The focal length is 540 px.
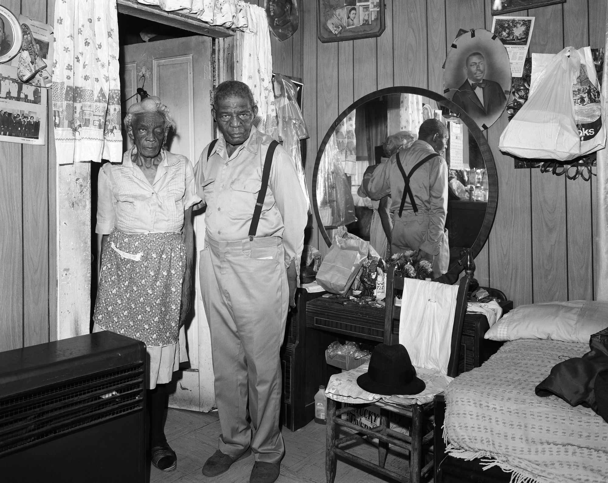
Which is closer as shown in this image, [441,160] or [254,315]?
[254,315]

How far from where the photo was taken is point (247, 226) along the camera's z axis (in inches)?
106

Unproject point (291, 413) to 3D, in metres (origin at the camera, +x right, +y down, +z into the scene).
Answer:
(-0.08, 1.07, 3.37)

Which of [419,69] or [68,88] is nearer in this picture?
[68,88]

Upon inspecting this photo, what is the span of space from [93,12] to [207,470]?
7.73 feet

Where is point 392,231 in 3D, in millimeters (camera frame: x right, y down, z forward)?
(591, -66, 3602)

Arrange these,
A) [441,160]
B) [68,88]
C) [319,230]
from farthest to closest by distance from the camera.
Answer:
[319,230] > [441,160] > [68,88]

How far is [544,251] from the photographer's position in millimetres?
3111

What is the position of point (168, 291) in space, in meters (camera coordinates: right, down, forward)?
(-0.71, 0.26, 2.83)

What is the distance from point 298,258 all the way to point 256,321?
0.39 metres

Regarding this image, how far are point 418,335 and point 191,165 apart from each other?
1.52m

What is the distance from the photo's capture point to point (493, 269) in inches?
129

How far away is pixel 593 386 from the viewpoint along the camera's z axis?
1903 mm

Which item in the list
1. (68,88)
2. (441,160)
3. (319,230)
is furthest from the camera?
(319,230)

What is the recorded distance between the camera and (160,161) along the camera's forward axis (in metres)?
2.88

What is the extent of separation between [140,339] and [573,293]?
2.36 m

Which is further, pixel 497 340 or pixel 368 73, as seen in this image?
pixel 368 73

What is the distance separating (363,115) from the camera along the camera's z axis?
12.4 feet

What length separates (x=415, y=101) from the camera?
3.50 meters

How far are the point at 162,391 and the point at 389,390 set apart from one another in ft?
4.19

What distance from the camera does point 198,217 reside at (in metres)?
3.69

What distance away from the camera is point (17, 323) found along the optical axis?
2.46 m

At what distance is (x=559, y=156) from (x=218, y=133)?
2.06m
